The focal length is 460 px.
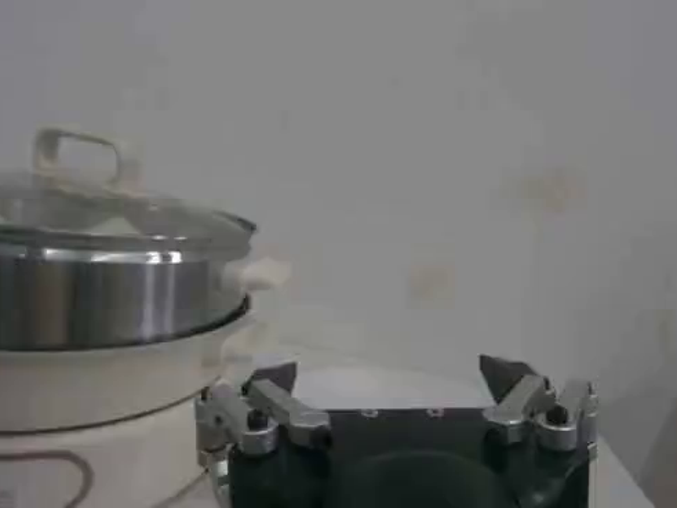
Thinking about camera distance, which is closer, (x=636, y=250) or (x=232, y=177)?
(x=636, y=250)

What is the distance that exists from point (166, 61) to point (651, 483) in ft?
3.34

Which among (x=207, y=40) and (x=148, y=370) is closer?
(x=148, y=370)

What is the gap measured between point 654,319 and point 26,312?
74.2 centimetres

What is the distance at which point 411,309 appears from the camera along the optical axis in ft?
2.30

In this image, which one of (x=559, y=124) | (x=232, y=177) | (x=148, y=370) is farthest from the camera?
(x=232, y=177)

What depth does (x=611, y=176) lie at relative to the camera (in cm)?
61.6

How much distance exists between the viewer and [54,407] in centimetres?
29.3

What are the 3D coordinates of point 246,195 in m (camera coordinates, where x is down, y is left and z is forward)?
(-0.092, 0.145, 0.741)

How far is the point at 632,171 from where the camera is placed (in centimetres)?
61.0

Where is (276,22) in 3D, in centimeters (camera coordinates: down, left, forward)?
(-34.5, 9.2, 69.6)

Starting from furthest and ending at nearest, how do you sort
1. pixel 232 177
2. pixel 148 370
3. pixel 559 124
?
pixel 232 177 → pixel 559 124 → pixel 148 370

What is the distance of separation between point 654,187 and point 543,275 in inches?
7.59

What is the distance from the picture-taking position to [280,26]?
0.69 m

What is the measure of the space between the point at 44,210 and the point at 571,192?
61.6 centimetres

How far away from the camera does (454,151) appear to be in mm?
655

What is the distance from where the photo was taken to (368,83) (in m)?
0.67

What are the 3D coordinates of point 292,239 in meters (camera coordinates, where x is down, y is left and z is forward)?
(-0.022, 0.070, 0.727)

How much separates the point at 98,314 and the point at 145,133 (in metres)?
0.55

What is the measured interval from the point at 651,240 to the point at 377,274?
400 mm

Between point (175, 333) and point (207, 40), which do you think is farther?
point (207, 40)

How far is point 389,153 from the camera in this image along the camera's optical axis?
0.68 m

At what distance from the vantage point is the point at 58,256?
0.919 ft
